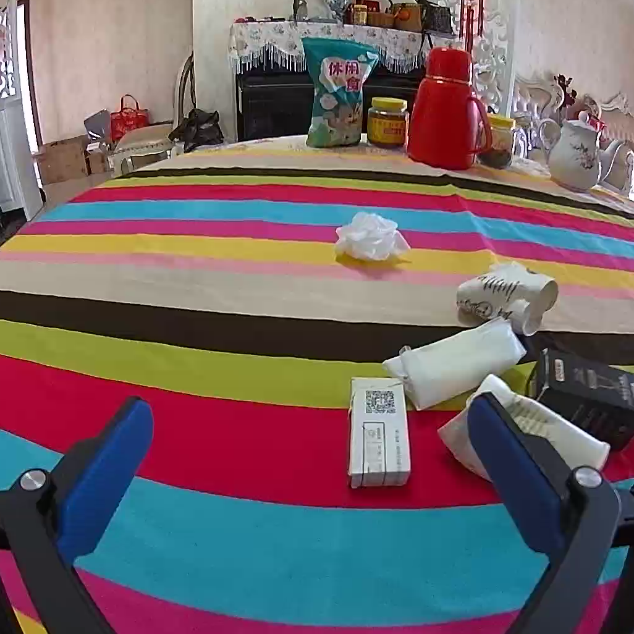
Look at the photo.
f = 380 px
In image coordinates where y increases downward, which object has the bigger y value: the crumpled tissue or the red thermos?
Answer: the crumpled tissue
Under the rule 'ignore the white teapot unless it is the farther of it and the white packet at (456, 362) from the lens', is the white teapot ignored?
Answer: no
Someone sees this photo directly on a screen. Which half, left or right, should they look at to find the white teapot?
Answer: right
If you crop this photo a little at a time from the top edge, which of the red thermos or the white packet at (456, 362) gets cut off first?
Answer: the red thermos
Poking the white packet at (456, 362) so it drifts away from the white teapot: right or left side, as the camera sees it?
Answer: right
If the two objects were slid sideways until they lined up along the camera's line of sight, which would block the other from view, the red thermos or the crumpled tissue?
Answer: the crumpled tissue
